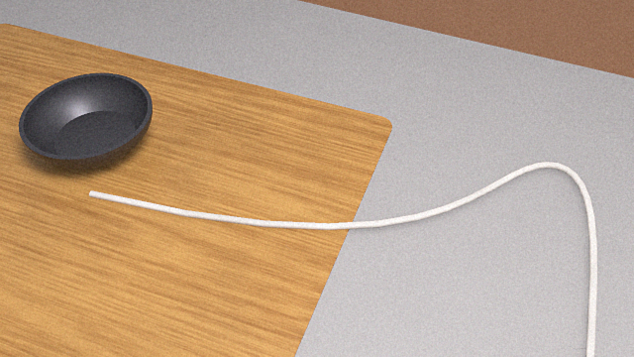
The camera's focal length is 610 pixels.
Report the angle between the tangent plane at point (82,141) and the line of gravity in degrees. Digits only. 90
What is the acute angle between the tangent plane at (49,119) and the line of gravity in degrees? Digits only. 38
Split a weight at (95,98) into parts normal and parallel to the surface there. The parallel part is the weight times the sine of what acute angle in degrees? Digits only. 51
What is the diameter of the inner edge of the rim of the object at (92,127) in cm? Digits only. 9.4
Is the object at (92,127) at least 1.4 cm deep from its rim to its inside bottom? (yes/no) Yes.
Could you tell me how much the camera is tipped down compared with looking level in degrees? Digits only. 48
